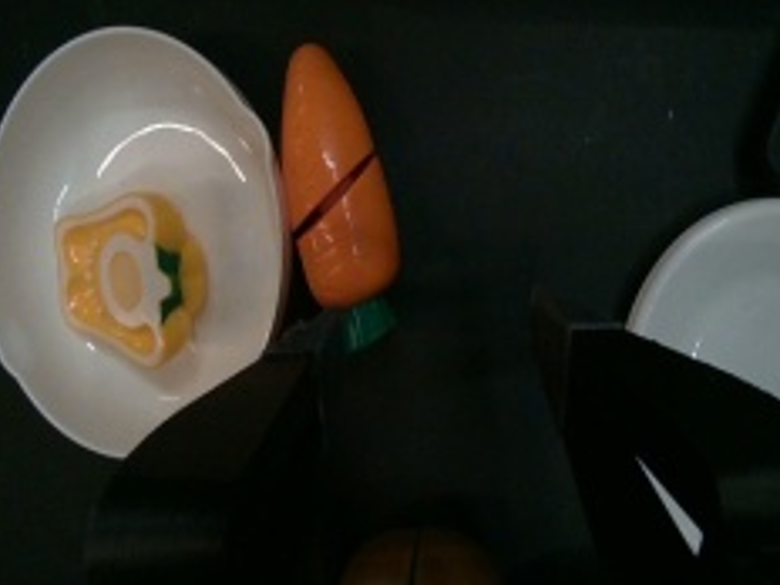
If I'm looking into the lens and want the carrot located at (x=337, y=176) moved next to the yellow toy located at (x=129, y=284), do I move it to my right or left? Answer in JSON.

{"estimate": "right"}

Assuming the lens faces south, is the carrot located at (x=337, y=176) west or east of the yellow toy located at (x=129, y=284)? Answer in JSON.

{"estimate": "west"}

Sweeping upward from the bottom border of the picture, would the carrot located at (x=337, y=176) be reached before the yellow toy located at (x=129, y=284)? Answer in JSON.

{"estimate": "no"}

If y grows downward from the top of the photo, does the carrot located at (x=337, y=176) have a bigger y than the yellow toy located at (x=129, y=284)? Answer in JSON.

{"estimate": "no"}

